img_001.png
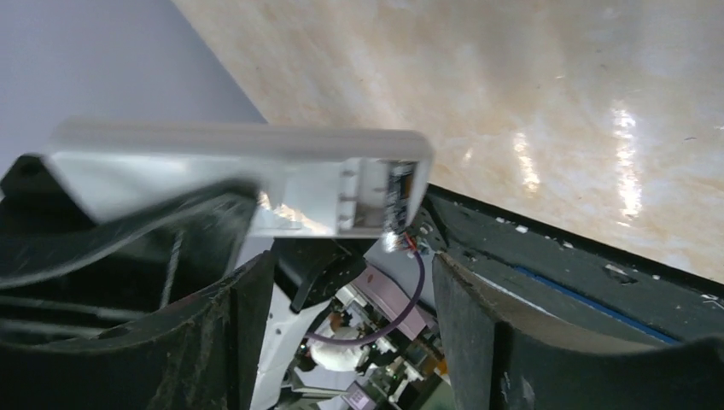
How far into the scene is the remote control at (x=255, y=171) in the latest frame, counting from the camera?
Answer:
128 millimeters
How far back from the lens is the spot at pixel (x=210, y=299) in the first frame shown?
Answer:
93 millimeters
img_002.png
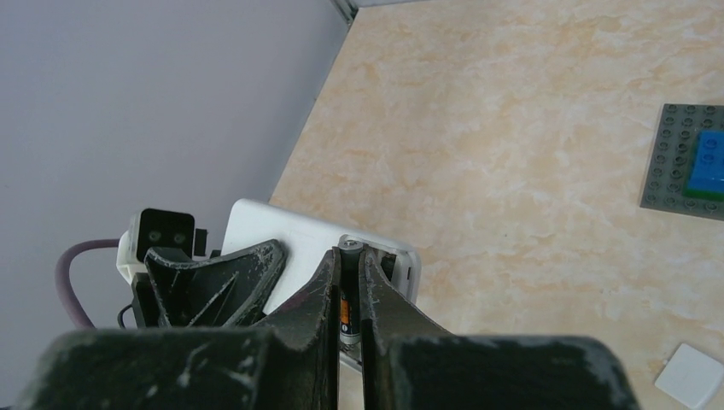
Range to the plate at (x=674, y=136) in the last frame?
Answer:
402 millimeters
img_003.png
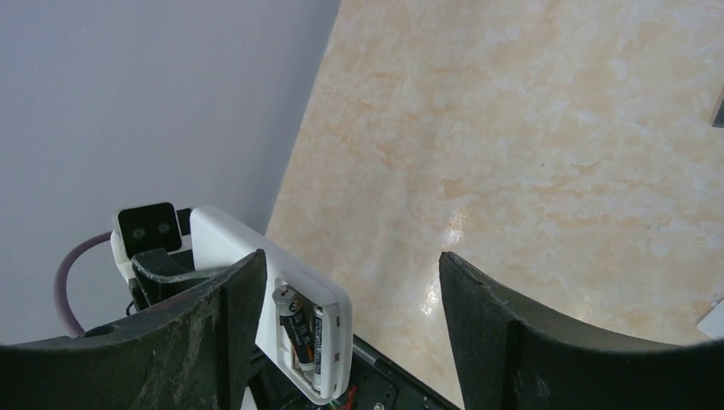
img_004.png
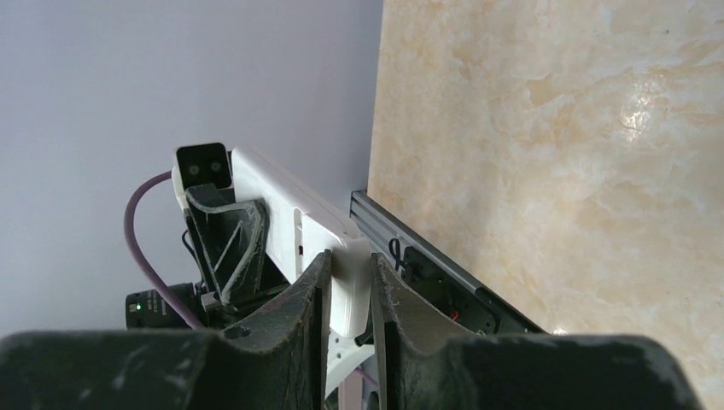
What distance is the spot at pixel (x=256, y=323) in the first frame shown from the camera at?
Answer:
120 millimeters
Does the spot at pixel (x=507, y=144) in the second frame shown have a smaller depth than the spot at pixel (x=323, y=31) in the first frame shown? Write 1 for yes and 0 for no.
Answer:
0
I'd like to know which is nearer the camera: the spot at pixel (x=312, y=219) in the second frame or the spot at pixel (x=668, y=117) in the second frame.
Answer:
the spot at pixel (x=312, y=219) in the second frame
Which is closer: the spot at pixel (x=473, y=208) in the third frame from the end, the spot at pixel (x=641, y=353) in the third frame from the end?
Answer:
the spot at pixel (x=641, y=353) in the third frame from the end
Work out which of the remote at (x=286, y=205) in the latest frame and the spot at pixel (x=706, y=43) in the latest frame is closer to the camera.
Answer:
the remote at (x=286, y=205) in the latest frame
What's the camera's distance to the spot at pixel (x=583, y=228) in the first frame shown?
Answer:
221 millimeters
